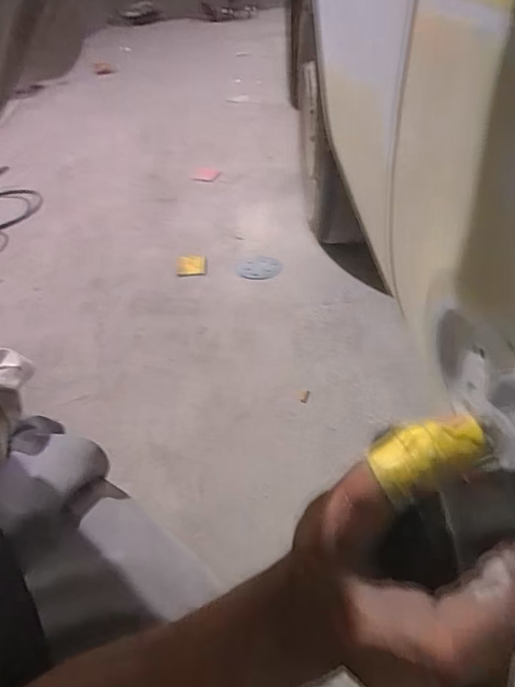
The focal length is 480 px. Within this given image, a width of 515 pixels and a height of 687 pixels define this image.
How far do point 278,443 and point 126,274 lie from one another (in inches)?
27.12

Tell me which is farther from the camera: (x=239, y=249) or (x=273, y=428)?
(x=239, y=249)

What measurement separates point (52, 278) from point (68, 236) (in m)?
0.248

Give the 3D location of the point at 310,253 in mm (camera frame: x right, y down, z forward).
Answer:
(146, -250, 1318)

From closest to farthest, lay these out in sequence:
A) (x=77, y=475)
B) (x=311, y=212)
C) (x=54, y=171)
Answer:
(x=77, y=475), (x=311, y=212), (x=54, y=171)

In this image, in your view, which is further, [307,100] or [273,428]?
[307,100]

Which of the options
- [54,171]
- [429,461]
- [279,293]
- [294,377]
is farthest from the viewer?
[54,171]

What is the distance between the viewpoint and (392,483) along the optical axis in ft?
0.521

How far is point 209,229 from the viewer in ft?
4.782

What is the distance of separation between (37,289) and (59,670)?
1.116 m

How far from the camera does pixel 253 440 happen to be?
0.860 metres

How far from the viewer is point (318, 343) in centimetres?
105.4

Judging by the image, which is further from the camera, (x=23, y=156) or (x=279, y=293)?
(x=23, y=156)

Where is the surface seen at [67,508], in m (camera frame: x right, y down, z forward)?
(-0.170, 0.147, 0.424)

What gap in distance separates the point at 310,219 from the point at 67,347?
28.21 inches

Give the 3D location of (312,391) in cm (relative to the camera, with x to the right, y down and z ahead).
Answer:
(10.9, 9.5, 94.3)

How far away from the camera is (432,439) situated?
6.29 inches

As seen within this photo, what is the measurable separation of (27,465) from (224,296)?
811mm

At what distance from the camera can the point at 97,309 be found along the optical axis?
1193 millimetres

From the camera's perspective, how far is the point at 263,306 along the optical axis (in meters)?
1.166

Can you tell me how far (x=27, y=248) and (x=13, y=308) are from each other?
30.8 centimetres

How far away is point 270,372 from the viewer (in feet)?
3.231

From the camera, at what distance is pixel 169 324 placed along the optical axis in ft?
3.659
